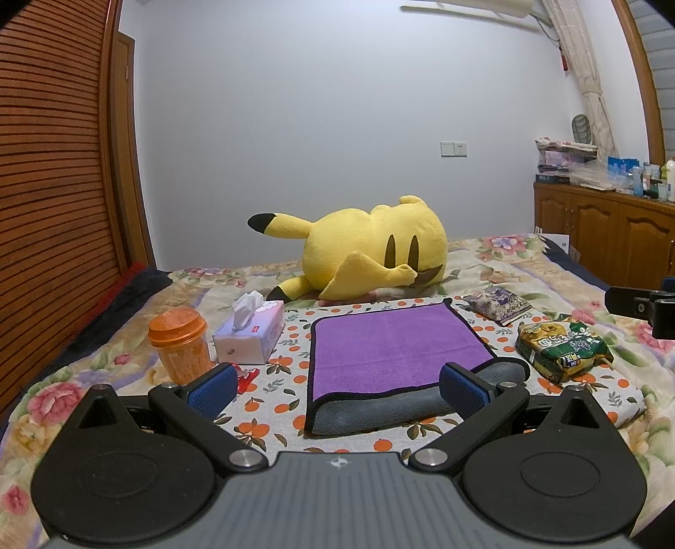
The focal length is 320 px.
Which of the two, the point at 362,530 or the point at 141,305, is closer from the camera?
the point at 362,530

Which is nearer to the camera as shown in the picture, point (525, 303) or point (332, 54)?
point (525, 303)

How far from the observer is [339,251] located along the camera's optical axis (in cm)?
75.7

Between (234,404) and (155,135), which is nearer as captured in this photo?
(234,404)

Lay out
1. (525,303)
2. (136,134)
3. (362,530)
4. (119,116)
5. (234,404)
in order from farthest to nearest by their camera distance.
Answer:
1. (136,134)
2. (119,116)
3. (525,303)
4. (234,404)
5. (362,530)

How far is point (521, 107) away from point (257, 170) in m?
1.764

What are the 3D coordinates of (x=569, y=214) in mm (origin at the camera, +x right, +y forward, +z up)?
(1326, 1426, 455)

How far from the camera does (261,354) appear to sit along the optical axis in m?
0.502

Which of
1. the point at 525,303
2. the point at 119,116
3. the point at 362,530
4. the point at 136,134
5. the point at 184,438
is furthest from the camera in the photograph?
the point at 136,134

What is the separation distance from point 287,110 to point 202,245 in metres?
0.986

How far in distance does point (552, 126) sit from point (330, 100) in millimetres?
1529

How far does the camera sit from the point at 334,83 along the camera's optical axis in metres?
1.539

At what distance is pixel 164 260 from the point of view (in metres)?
1.879

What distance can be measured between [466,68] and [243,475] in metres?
2.197

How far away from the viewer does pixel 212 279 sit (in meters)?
0.997

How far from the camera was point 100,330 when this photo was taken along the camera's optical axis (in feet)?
1.960

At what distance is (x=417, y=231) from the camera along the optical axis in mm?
766

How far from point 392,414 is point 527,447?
317mm

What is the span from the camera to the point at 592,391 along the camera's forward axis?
326 millimetres

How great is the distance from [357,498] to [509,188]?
7.053 ft

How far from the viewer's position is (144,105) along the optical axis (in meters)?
1.499

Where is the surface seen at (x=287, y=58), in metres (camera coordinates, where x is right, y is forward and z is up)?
(-0.316, 1.468, 1.393)

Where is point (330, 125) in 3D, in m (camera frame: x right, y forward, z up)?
(-0.061, 1.630, 0.965)
